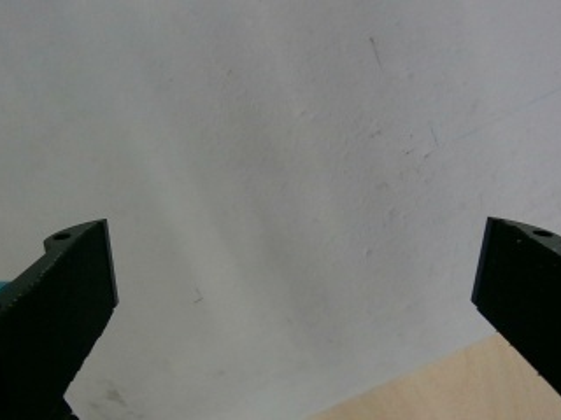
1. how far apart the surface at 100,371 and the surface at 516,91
My estimate is 26.9 cm.
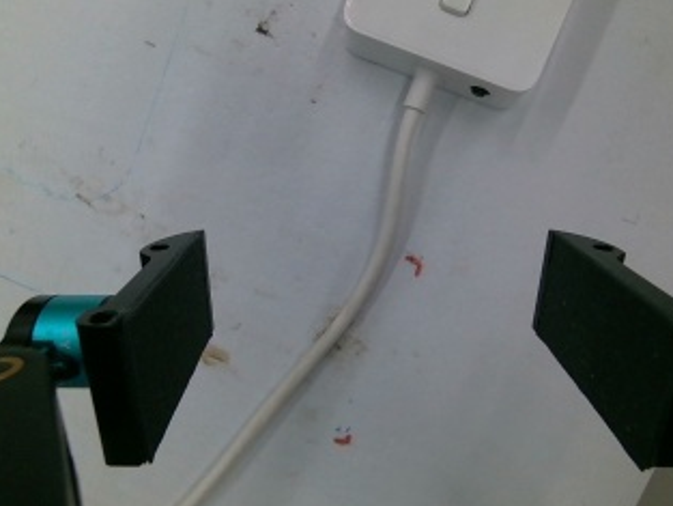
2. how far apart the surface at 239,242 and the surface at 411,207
My estimate is 8.7 cm.
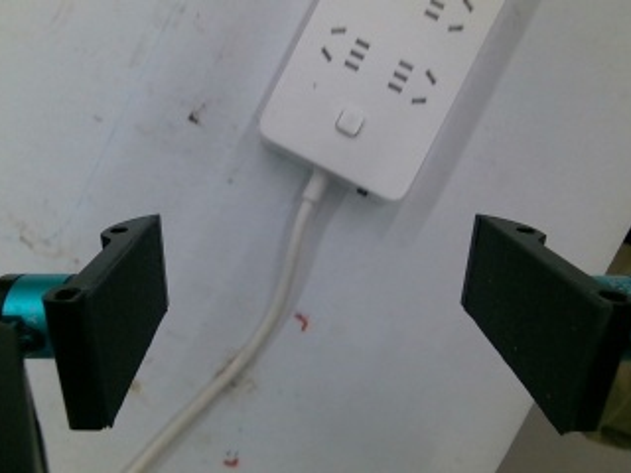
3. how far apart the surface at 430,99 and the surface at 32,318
My estimate is 20.9 cm.
